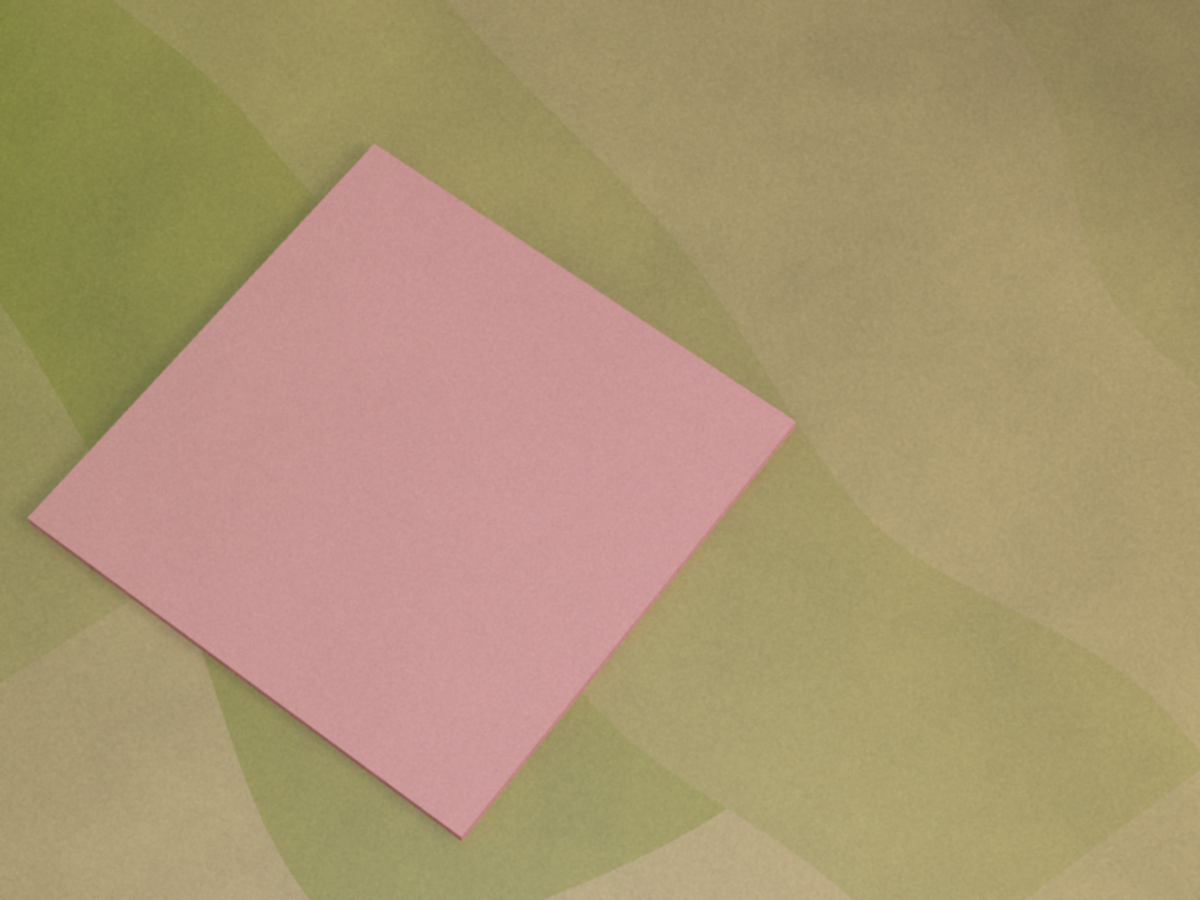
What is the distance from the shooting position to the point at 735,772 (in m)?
0.388

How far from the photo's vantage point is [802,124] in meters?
0.435

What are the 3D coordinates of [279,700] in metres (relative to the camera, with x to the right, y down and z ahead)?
(-0.046, 0.036, 0.390)

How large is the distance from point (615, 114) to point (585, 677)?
0.097 metres

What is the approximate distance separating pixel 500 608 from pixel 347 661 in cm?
2.3

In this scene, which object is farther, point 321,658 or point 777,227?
point 777,227

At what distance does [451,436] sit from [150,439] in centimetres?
4.5

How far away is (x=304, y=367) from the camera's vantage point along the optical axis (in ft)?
1.356

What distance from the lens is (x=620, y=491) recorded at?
40.5 centimetres

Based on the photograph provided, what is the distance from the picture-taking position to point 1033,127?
17.14 inches

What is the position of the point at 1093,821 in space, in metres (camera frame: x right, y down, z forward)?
(0.069, 0.052, 0.385)

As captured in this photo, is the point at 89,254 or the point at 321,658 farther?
the point at 89,254

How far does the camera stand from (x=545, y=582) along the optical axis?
0.398 metres

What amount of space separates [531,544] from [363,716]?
0.036m

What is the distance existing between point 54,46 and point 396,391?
3.36 inches

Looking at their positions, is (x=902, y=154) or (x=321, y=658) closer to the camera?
(x=321, y=658)

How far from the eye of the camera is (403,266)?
0.421 meters

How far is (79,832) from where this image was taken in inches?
15.10

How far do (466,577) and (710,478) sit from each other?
0.039 metres

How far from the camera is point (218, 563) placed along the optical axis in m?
0.399

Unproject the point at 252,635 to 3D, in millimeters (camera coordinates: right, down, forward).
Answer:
(-50, 27, 394)
